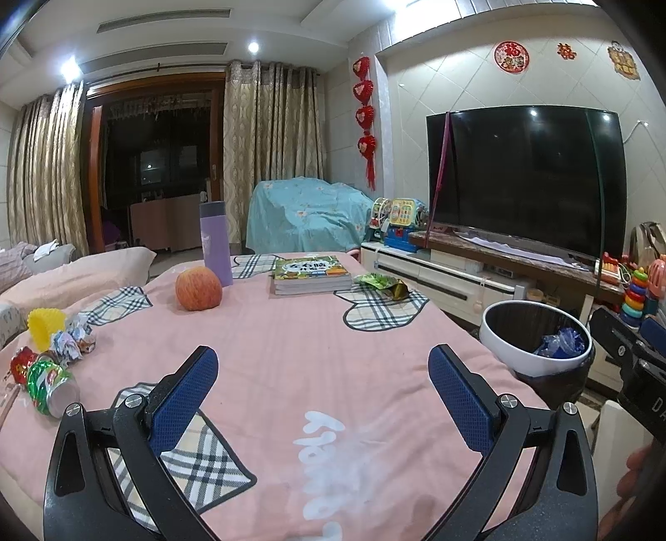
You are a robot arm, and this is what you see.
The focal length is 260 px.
> Report the depth difference of the green snack wrapper at [381, 283] with respect to the pink table cover at [291, 354]. Answer in centimetres. Round it.
16
> I'd like the distance from the camera to the tall purple bottle at [215, 244]. Answer in centimetres. Round it.
53
> Compared with the big dark TV at [528, 179], is pixel [227, 66] closer to the camera? Return a boolean.
False
> which is deeper pixel [303, 181] or pixel [255, 435]
pixel [303, 181]
